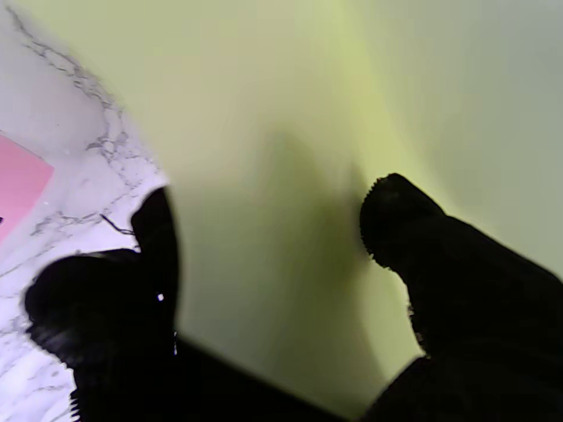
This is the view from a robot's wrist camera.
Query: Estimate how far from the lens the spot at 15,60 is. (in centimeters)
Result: The camera is 18 cm from the spot at 15,60.
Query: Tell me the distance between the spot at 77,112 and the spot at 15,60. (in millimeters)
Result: About 46 mm, straight-line.
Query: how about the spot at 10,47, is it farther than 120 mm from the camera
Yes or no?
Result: Yes
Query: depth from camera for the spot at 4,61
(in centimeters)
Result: The depth is 18 cm.
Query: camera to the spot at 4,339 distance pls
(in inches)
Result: I'd say 8 in.
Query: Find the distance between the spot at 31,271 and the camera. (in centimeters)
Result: I'd estimate 22 cm.
